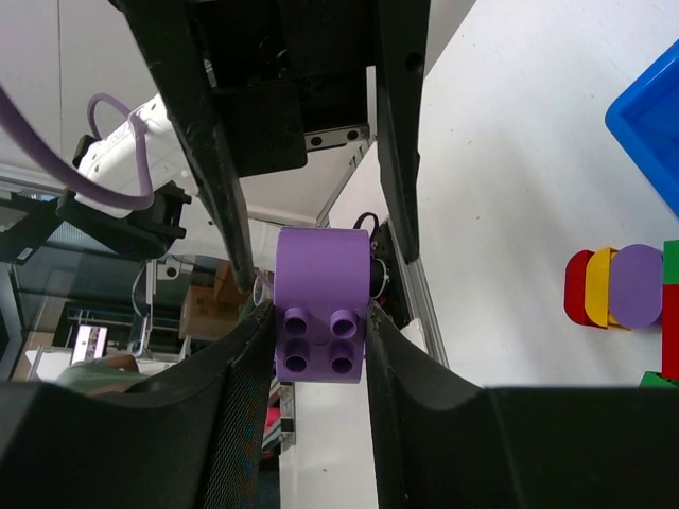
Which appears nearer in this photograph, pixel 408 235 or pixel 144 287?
pixel 408 235

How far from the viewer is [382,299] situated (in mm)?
661

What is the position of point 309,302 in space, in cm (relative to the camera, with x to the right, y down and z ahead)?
(-1.0, 1.4, 13.7)

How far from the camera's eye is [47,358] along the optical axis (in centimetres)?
383.9

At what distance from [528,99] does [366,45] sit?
1.231ft

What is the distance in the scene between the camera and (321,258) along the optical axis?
0.138m

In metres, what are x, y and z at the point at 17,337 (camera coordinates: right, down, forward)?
(-3.413, 0.814, 4.346)

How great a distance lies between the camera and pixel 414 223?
6.85 inches

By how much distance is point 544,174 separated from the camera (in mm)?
437

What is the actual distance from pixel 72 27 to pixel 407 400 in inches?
30.82

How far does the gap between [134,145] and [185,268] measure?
70.0cm

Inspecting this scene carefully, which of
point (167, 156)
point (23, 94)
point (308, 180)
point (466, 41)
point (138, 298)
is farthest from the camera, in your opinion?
point (308, 180)

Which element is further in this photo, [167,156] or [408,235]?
[167,156]

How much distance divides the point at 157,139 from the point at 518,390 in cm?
36.0

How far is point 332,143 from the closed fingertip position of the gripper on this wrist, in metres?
0.110

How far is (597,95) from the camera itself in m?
0.397

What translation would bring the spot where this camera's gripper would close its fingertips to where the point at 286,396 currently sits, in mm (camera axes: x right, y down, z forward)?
(-121, 307, 844)

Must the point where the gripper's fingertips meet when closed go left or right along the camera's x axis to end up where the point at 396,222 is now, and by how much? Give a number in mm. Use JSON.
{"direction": "right", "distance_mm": 31}

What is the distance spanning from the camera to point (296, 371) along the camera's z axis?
0.149 m

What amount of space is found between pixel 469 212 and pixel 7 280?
5.158 meters

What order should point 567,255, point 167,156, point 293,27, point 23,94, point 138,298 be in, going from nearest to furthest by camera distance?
point 293,27, point 167,156, point 567,255, point 23,94, point 138,298

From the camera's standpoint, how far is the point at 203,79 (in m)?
0.159

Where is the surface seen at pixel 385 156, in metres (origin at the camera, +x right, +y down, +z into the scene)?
(0.020, -0.046, 0.183)

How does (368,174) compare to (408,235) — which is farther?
(368,174)

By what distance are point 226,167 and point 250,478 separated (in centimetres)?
11.7

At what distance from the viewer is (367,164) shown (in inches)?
32.96

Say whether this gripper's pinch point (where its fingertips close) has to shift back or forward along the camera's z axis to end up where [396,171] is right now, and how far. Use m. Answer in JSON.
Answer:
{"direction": "forward", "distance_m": 0.023}
